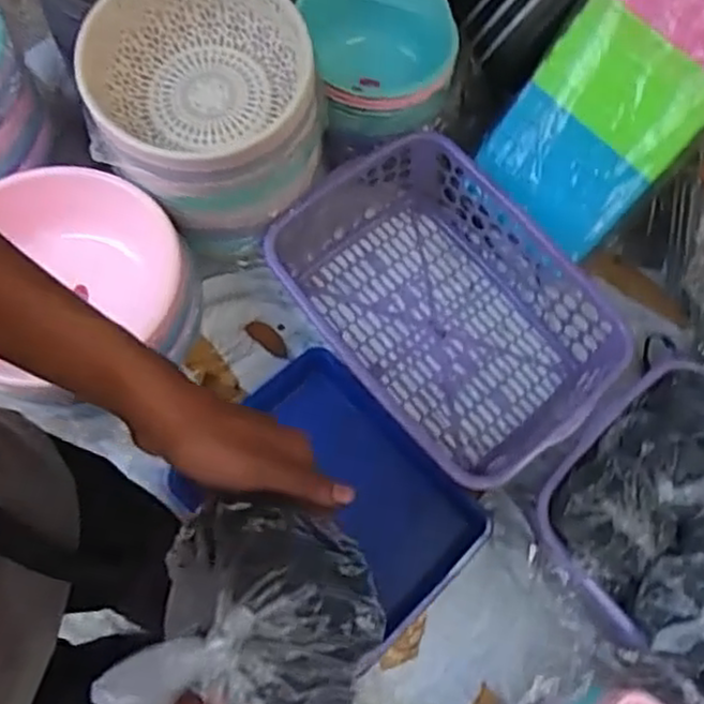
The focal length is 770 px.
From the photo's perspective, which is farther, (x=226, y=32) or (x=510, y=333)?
(x=510, y=333)

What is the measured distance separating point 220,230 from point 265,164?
13.4cm

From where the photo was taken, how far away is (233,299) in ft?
3.54

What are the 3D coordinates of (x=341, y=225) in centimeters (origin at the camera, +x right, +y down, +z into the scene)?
(-1.4, -18.8, 113.0)

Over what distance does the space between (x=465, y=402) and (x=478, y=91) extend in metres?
0.46

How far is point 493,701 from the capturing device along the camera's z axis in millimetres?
931

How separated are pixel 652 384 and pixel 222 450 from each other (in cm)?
66.3

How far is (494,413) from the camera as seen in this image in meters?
1.07

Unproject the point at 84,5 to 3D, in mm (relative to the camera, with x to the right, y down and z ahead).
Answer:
(-318, -415, 936)

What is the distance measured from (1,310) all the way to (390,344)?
2.202ft

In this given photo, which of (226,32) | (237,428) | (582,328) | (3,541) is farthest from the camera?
(582,328)

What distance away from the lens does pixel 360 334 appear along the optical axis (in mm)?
1092

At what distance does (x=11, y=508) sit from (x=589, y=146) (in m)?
0.77

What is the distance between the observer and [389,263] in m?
1.12

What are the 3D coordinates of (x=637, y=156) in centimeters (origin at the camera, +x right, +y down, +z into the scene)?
(37.0, -25.4, 94.6)

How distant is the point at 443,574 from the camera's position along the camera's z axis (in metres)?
0.96

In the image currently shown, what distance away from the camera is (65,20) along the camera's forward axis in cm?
95.3

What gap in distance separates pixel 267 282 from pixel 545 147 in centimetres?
42.8

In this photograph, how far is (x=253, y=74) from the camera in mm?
927

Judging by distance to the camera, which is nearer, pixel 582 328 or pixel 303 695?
pixel 303 695

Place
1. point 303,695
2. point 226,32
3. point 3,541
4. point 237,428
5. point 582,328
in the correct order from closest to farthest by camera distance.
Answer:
1. point 303,695
2. point 237,428
3. point 3,541
4. point 226,32
5. point 582,328

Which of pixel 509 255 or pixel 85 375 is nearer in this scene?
pixel 85 375

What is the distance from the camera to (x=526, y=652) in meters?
0.94
